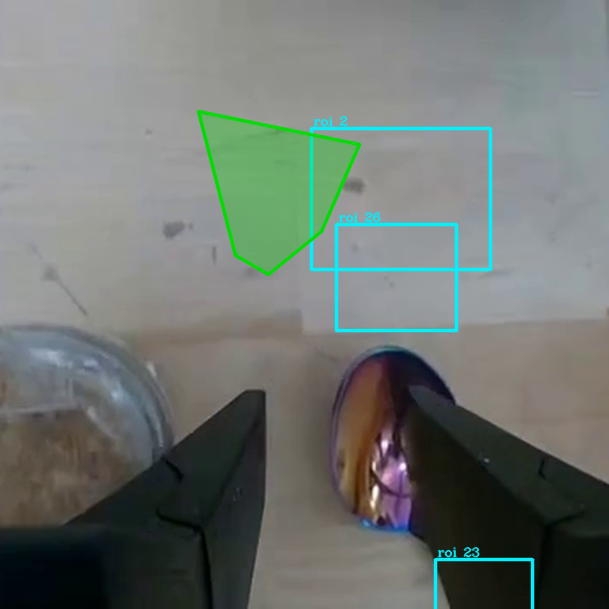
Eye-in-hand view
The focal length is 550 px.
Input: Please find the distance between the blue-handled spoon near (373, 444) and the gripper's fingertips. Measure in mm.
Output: 15 mm
